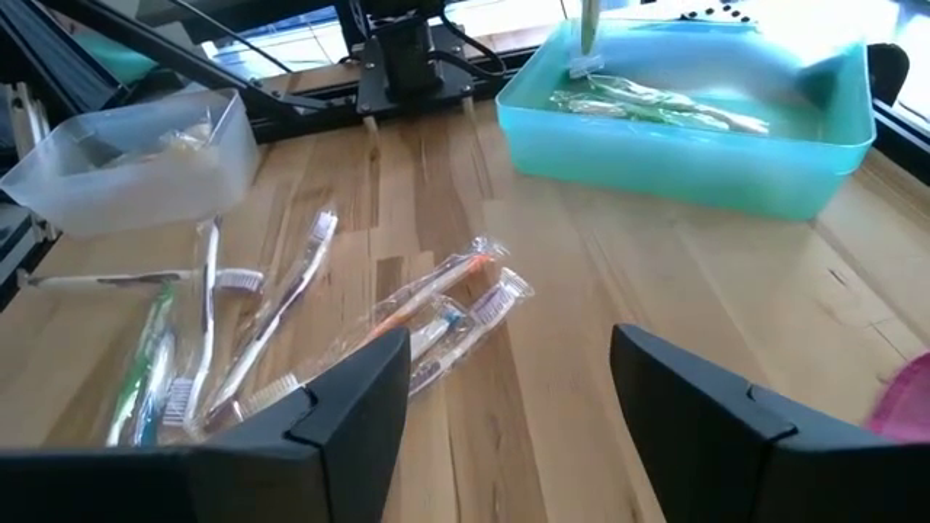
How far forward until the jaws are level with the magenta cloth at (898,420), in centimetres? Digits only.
9.3
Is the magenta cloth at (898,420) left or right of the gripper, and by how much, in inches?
7.8 right
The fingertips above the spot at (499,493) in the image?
yes
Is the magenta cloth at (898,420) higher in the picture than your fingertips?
no
